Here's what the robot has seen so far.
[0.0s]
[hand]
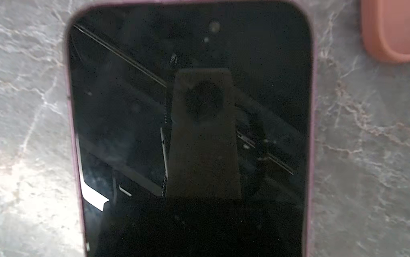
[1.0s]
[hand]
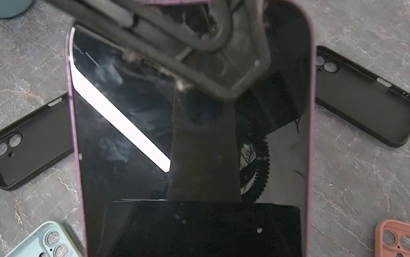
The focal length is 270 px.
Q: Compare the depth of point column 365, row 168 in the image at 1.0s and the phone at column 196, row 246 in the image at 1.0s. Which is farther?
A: Point column 365, row 168 in the image at 1.0s.
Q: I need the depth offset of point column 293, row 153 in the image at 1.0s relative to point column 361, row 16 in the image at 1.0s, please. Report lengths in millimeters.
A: -342 millimetres.
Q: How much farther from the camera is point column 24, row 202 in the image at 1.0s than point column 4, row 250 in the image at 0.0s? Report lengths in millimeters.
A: 182 millimetres.
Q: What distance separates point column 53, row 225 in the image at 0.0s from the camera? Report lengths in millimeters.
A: 117 millimetres.
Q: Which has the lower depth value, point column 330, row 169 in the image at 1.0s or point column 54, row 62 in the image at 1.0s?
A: Point column 330, row 169 in the image at 1.0s.
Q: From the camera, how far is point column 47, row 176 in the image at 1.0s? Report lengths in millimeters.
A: 312 millimetres.
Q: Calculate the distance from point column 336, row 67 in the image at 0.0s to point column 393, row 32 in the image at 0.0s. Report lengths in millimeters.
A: 27 millimetres.
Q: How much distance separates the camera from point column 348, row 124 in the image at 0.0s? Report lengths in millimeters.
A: 123 millimetres.
